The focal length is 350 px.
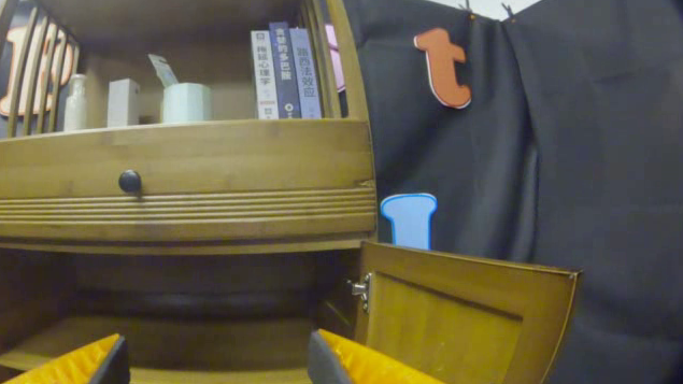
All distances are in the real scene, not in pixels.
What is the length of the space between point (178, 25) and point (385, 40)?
571mm

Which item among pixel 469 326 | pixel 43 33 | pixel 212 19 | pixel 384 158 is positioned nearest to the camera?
pixel 469 326

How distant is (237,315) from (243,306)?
0.026m

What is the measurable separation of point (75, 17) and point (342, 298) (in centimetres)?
85.5

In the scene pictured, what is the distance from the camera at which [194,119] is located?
0.480m

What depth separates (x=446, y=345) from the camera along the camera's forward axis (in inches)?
9.98

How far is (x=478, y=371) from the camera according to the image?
0.699 feet

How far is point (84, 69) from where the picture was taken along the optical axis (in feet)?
2.031

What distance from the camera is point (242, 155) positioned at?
1.180ft

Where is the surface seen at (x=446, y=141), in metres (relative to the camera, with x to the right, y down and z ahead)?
(0.298, -0.151, 0.913)

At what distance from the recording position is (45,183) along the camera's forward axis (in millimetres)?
280

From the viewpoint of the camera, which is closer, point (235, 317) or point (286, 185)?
point (286, 185)

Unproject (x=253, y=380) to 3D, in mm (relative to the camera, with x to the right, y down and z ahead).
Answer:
(-94, 284, 386)

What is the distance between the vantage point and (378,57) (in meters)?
0.896

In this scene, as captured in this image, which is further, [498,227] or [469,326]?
[498,227]

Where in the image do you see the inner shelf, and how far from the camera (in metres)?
(171, 355), 0.415 metres

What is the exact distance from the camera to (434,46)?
0.943m

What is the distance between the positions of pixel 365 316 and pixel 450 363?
16.8 cm
